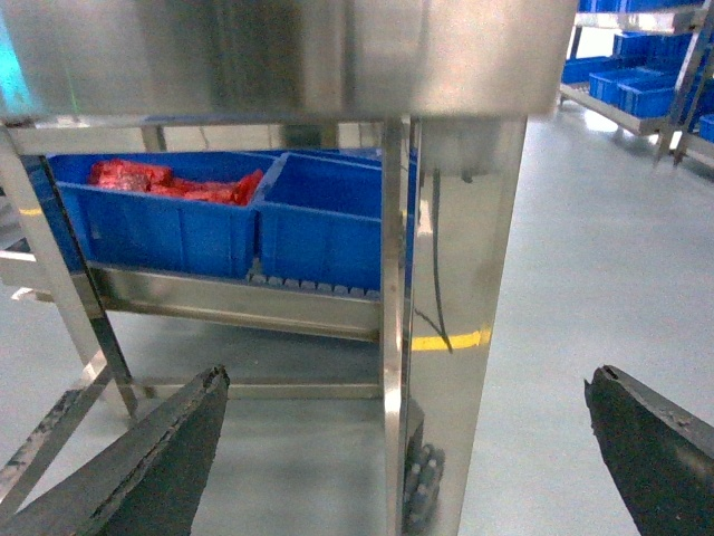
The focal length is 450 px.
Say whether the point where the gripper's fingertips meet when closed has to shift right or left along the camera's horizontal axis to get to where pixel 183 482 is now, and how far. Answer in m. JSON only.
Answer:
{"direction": "left", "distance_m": 0.043}

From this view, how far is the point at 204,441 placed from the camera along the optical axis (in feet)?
0.300

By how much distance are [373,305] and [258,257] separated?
0.275 metres

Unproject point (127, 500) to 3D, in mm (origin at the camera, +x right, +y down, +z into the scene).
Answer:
(-36, 34, 69)

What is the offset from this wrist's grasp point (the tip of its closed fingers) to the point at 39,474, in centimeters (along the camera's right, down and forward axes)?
(-51.5, 28.3, 59.4)

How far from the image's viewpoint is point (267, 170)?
1158mm

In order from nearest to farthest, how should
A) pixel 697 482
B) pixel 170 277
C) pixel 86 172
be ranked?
pixel 697 482 < pixel 170 277 < pixel 86 172

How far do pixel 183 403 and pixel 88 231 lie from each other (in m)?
0.978

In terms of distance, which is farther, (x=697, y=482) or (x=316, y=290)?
(x=316, y=290)

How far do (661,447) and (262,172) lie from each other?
1.171 meters

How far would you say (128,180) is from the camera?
1.061m

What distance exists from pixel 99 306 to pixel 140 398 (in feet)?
0.962

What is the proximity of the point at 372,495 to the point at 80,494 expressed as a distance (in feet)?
2.898

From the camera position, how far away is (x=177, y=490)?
8.2cm

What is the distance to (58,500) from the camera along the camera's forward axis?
65mm

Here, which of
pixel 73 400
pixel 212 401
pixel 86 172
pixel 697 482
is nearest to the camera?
pixel 697 482

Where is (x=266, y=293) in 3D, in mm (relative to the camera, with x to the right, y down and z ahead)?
(-204, 32, 930)

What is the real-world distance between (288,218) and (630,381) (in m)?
0.839

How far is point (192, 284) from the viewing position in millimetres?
915

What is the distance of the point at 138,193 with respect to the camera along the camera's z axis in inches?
34.44

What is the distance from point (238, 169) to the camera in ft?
3.820

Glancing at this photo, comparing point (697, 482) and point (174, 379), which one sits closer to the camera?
point (697, 482)

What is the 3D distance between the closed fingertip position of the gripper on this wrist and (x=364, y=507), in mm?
842

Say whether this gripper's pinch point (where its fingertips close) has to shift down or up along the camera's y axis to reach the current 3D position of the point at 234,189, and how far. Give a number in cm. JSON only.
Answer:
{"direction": "up", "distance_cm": 23.7}

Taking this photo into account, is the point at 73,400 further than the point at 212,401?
Yes

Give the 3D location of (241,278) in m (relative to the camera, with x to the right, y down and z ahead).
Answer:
(-0.266, 0.002, 0.969)

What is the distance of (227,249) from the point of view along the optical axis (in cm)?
92.8
